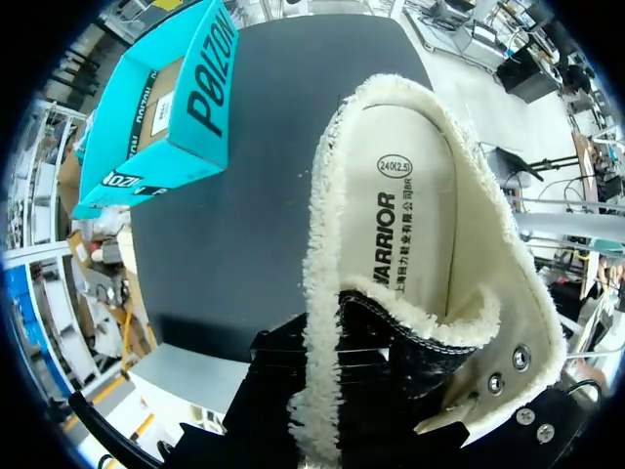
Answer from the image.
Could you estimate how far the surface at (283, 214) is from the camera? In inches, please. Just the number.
12.2

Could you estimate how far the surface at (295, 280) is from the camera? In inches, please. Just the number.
12.5

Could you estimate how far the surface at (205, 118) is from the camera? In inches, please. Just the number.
9.2

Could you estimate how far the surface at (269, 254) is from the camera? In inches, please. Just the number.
12.4

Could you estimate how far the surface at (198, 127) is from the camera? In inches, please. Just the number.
8.7

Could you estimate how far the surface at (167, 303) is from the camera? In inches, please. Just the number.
12.9

